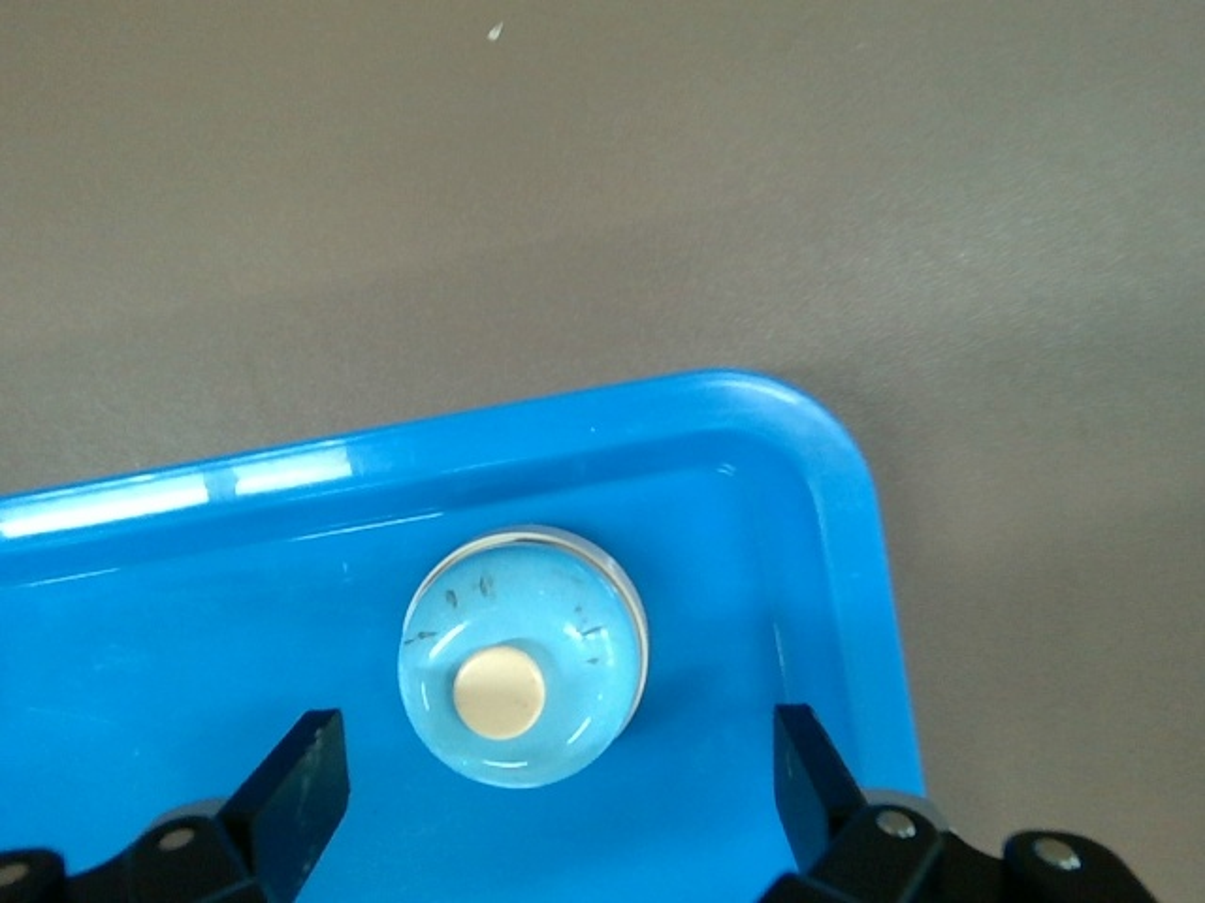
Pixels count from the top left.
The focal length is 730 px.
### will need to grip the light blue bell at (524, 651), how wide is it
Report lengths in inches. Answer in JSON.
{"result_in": 2.3}

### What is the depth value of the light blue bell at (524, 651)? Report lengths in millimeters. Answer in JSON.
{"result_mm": 158}

